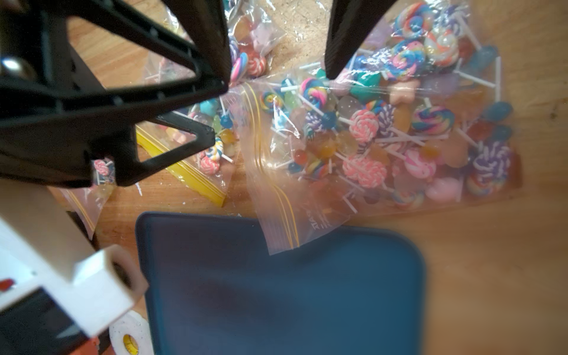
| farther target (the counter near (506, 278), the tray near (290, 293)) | tray |
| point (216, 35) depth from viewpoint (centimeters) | 7.4 |
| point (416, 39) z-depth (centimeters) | 15.3 |
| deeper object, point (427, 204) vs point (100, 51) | point (100, 51) |
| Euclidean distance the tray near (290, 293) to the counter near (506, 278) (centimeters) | 20.1 |
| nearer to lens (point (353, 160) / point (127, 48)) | point (353, 160) |
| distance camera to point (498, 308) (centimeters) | 17.6 |
